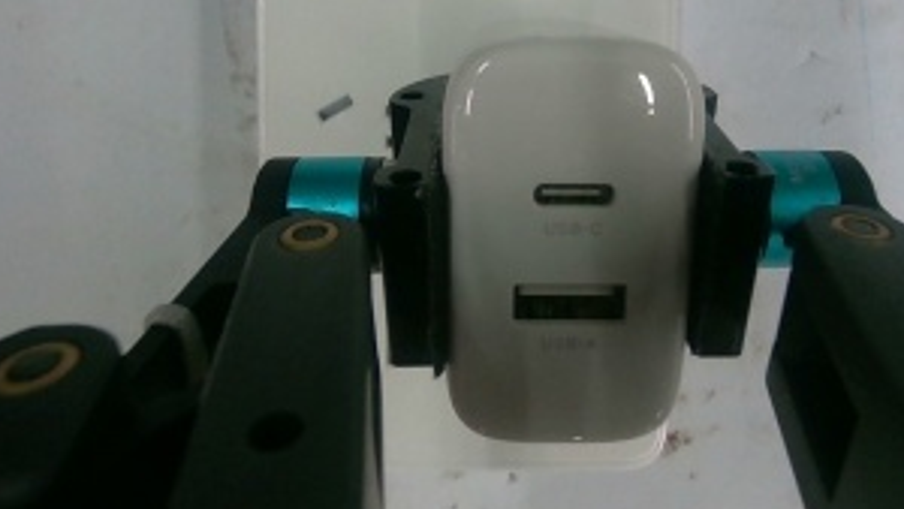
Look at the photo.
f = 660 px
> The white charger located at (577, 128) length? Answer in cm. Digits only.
6.0
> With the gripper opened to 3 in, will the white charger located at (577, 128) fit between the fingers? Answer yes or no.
yes
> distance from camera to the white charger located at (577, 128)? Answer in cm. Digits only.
9.1
